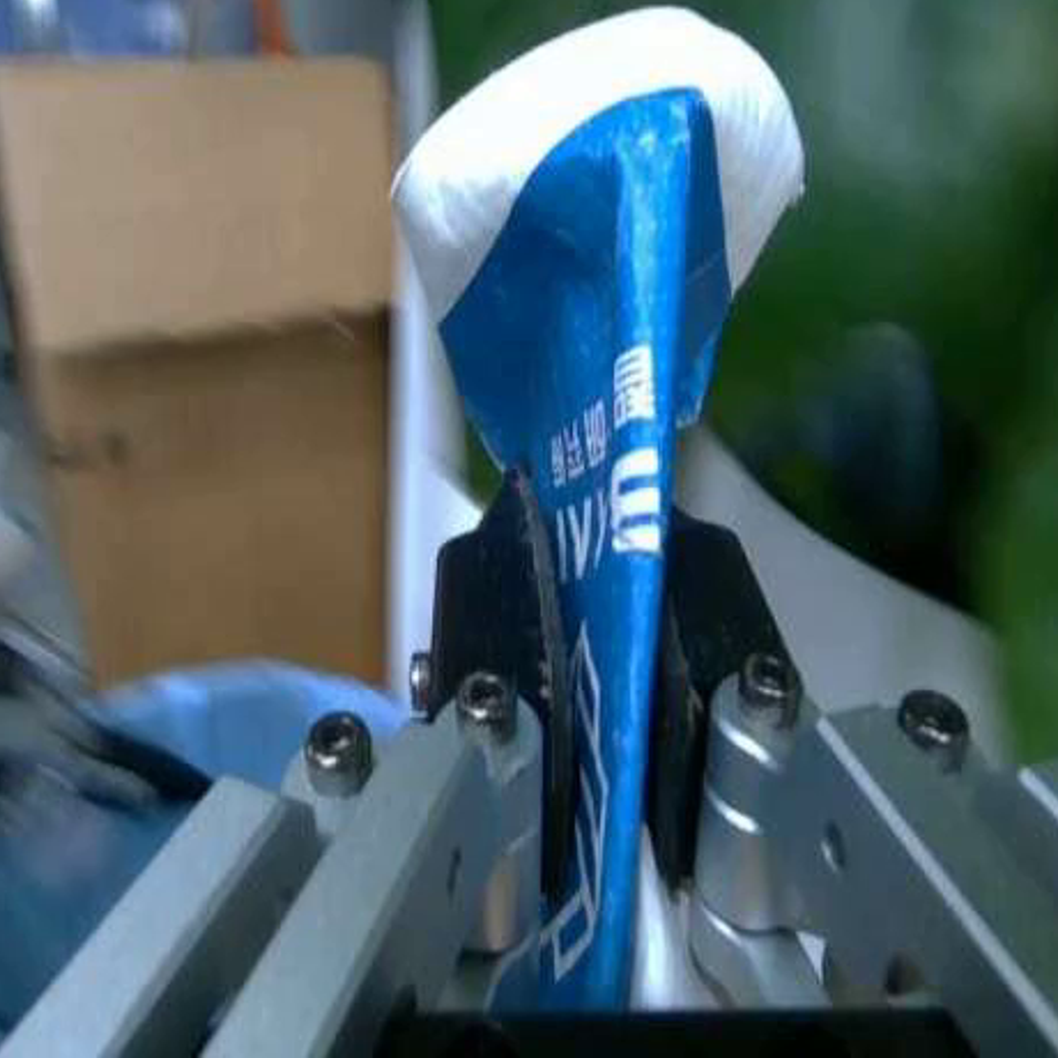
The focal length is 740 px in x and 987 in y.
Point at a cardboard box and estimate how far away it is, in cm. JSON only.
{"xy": [196, 208], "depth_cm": 63.6}
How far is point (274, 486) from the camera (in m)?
0.798
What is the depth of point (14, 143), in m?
0.571
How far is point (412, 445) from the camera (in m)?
0.667
